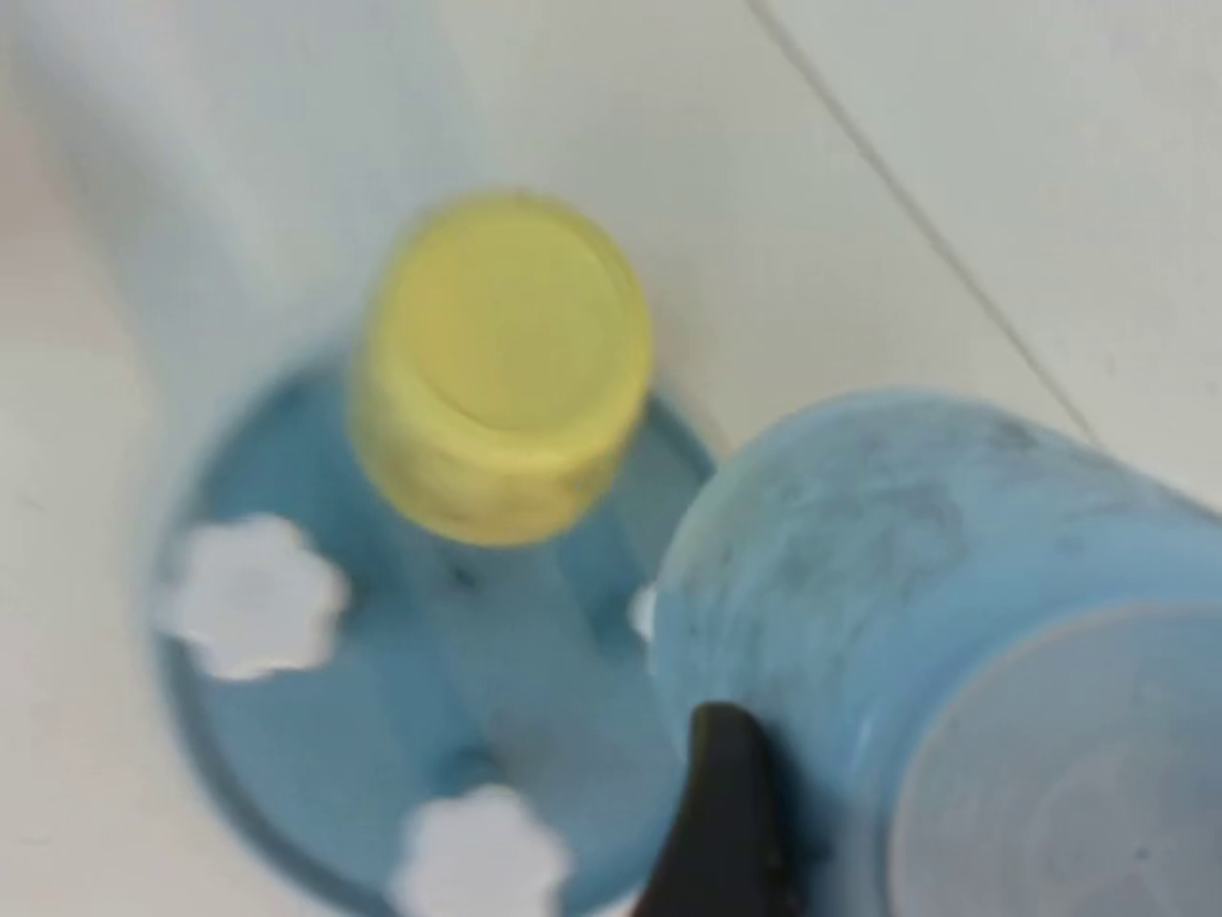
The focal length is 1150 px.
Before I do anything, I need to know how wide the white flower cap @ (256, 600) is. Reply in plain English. Close to 1.2 in.
